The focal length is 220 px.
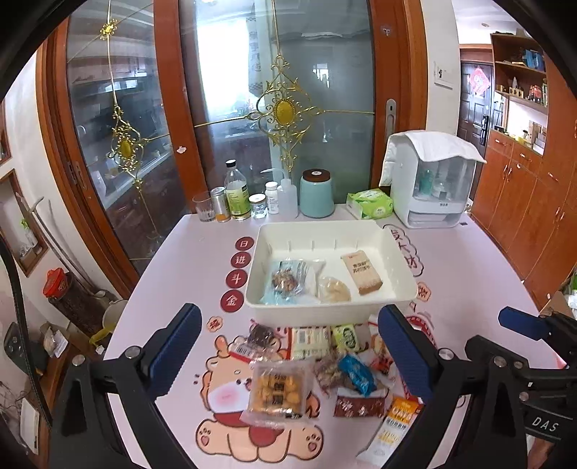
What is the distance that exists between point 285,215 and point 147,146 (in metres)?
0.611

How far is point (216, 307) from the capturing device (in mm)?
466

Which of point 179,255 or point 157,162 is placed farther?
point 157,162

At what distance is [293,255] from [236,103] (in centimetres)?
50.7

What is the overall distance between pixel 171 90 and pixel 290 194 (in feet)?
1.774

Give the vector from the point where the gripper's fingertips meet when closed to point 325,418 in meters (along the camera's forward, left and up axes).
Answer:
(0.141, -0.061, -0.244)

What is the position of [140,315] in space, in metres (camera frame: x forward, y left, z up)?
(0.448, 0.369, -0.178)

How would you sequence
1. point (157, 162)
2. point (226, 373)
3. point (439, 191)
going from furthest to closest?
point (157, 162) > point (439, 191) > point (226, 373)

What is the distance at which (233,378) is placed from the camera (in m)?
0.338

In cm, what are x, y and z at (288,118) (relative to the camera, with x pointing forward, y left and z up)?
(62.0, -0.5, 39.8)

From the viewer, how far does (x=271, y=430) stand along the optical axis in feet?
0.855

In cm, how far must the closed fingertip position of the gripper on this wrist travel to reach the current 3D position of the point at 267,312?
26.3

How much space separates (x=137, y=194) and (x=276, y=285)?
0.798 metres

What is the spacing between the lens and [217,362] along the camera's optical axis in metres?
0.363

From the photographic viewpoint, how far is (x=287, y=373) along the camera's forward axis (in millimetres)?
307

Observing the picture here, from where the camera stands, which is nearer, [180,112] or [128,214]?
[180,112]

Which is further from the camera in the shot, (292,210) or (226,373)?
(292,210)

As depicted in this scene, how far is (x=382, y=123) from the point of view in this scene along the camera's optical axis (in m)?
0.610

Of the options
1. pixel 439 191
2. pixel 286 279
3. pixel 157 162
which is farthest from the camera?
pixel 157 162

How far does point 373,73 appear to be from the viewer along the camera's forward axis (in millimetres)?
513

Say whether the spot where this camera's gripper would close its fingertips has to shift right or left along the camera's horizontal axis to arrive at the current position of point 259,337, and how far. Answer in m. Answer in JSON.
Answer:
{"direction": "left", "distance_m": 0.051}

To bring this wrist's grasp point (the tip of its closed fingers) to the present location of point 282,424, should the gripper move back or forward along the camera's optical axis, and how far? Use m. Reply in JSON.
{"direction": "forward", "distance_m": 0.118}

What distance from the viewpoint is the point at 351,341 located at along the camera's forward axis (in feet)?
1.193

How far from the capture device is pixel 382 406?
265mm

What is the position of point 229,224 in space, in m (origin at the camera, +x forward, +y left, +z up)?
(0.725, 0.194, 0.067)

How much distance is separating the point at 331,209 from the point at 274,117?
355mm

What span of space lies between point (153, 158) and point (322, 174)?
0.651 metres
